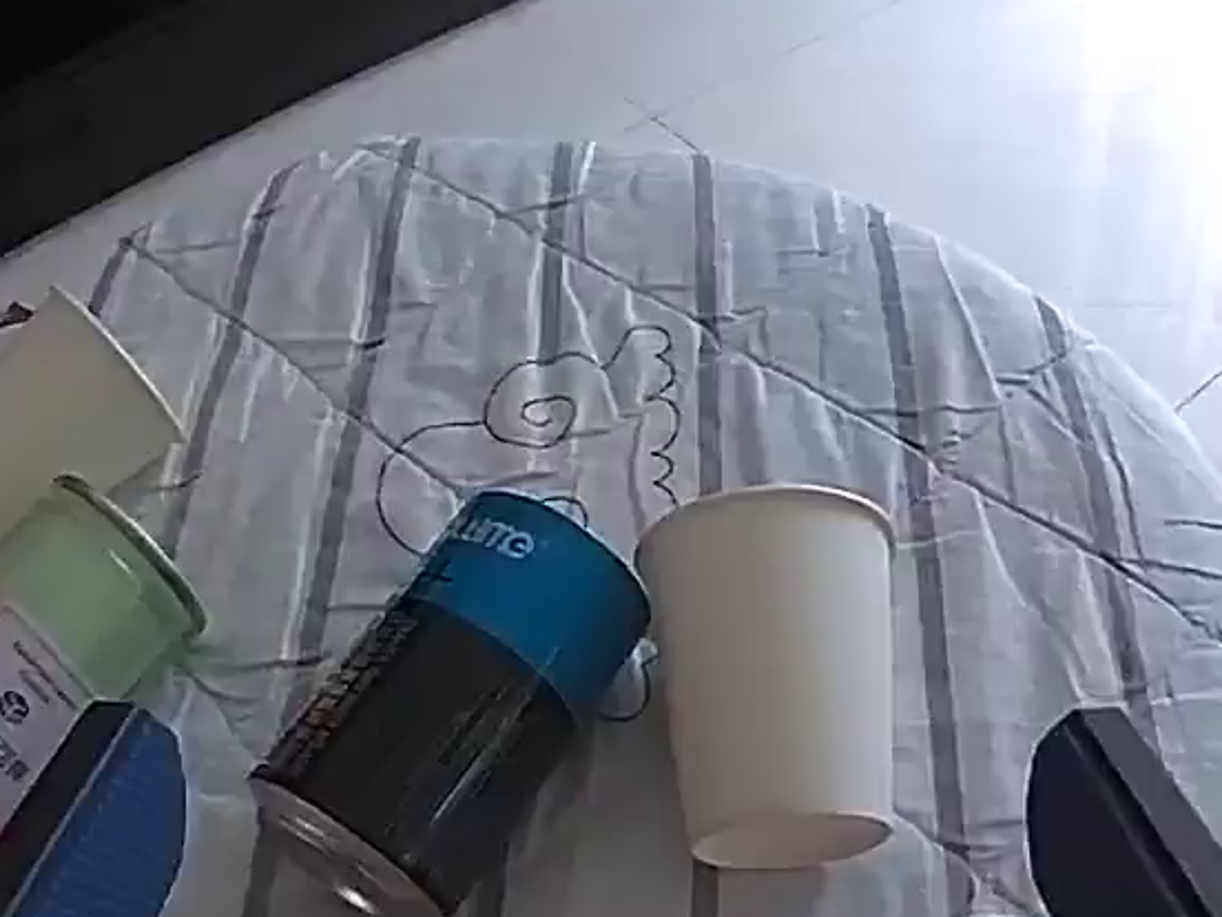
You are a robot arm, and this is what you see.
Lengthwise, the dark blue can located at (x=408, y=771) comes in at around 11.6 cm.
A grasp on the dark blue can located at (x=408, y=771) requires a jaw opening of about 6.2 cm.
